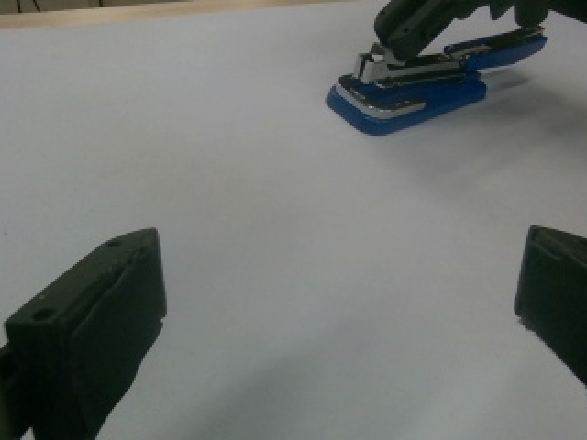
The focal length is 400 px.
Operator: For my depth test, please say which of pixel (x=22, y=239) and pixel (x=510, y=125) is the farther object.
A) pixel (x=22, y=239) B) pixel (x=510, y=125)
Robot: B
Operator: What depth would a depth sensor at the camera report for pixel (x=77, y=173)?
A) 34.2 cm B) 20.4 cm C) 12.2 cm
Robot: B
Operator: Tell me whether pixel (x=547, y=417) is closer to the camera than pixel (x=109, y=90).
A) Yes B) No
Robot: A
